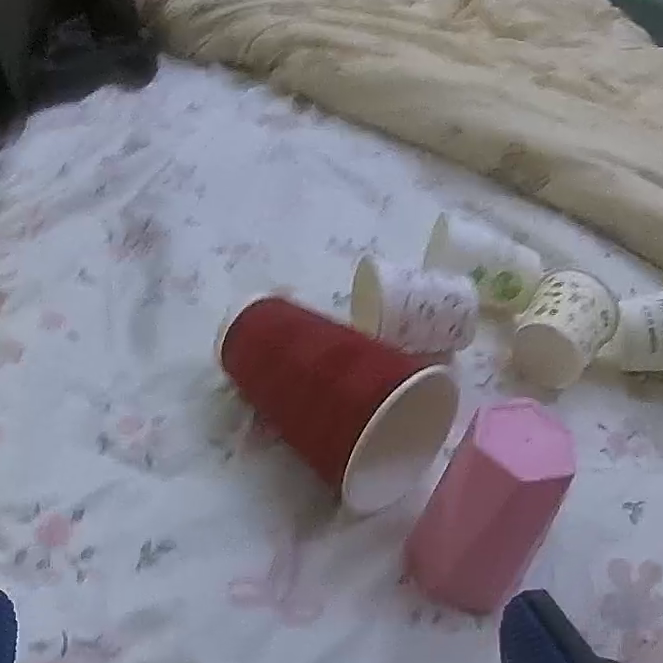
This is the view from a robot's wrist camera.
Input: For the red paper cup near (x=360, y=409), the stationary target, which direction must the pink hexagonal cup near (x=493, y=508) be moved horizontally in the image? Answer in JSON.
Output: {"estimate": "left"}
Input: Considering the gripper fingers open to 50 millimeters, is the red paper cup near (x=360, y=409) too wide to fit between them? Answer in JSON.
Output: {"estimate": true}
